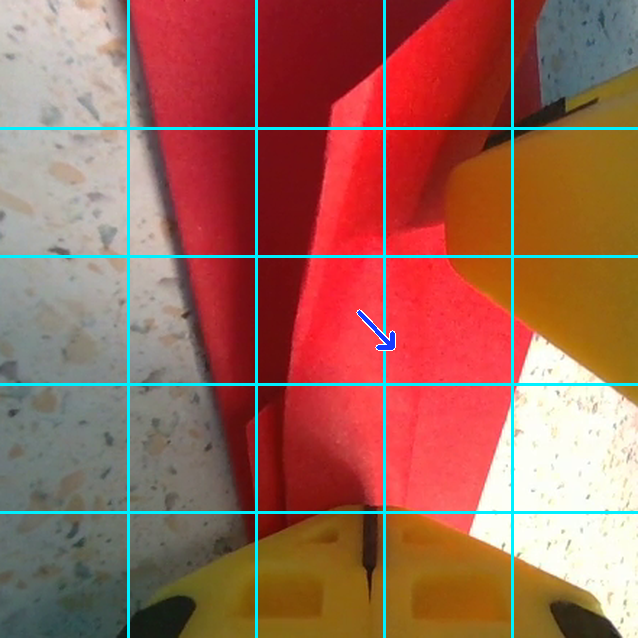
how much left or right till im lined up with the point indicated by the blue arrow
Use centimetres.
It's 0.3 centimeters right.
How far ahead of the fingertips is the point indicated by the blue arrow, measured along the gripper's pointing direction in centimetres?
1.5 centimeters ahead.
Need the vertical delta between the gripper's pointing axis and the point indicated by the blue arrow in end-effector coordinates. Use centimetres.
Shift 2.7 centimeters up to line up.
